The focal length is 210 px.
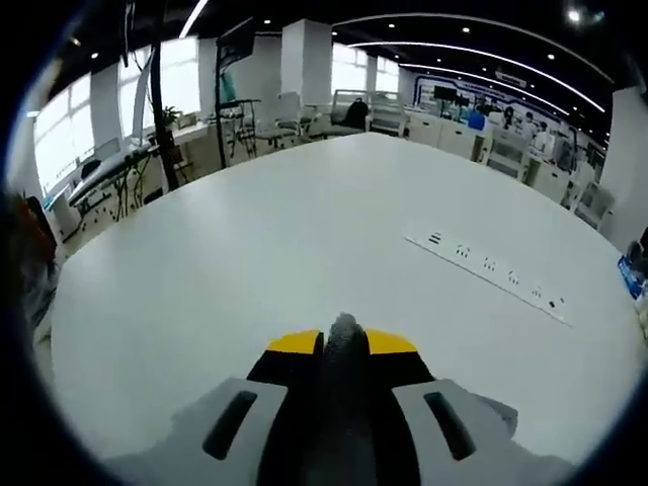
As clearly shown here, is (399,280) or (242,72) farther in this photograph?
(242,72)

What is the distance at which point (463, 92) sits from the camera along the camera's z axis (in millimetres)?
4329

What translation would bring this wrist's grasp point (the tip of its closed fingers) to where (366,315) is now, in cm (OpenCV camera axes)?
(1.7, 1.5, 5.4)

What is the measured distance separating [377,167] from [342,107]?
2.44 m

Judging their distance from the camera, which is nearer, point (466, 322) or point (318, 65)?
point (466, 322)

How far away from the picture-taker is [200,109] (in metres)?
3.00

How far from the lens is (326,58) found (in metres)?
3.25

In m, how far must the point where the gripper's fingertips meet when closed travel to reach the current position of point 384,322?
0.06

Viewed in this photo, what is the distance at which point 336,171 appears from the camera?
44.9cm

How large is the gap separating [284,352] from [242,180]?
41.1 centimetres

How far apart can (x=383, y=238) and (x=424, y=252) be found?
56mm

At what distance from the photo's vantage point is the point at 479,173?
0.54 metres

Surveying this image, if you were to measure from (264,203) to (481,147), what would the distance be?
8.323 feet

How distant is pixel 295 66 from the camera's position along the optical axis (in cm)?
307.8

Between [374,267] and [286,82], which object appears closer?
[374,267]

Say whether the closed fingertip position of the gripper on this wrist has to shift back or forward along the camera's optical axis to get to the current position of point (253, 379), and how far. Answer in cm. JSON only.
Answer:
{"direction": "back", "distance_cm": 6.4}

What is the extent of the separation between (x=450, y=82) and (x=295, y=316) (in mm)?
7544

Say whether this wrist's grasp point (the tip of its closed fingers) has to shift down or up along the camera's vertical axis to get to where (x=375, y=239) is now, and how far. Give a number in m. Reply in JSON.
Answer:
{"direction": "up", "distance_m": 0.052}

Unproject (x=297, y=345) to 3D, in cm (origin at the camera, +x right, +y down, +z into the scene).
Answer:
(-1.8, 5.2, 9.2)

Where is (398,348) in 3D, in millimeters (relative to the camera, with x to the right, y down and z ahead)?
(29, 52, 86)

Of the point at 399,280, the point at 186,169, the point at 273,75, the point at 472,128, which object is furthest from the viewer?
the point at 273,75

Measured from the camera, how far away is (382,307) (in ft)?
0.62

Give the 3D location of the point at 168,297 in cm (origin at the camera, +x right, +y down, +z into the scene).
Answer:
(-18.5, 6.7, 17.8)

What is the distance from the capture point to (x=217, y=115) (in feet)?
4.09

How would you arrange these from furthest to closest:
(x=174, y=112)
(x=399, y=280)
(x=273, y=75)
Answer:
(x=273, y=75) → (x=174, y=112) → (x=399, y=280)

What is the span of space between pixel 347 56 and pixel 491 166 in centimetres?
472.5

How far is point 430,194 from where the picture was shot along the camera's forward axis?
381 mm
